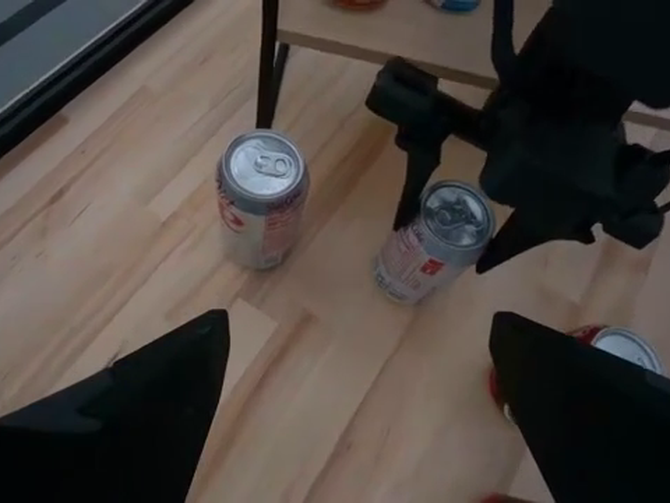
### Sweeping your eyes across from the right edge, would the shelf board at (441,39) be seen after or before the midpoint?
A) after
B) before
B

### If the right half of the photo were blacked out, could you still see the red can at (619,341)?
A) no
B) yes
A

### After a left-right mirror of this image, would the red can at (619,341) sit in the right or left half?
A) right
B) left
B

